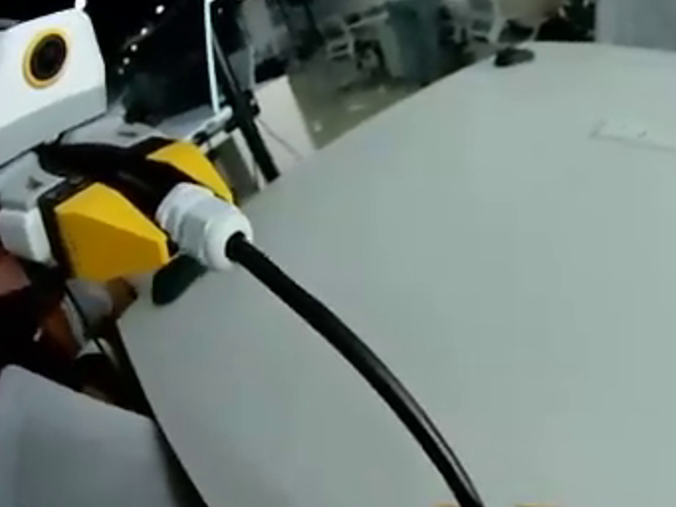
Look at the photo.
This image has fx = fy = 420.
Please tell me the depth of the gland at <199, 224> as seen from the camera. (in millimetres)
about 116 millimetres

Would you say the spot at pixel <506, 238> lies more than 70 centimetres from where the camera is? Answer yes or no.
no

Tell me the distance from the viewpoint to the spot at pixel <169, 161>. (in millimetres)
about 148 millimetres

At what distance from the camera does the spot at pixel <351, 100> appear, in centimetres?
about 393.3 centimetres

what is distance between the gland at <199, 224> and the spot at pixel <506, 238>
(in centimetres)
about 29.8 centimetres

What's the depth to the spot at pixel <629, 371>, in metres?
about 0.200 metres

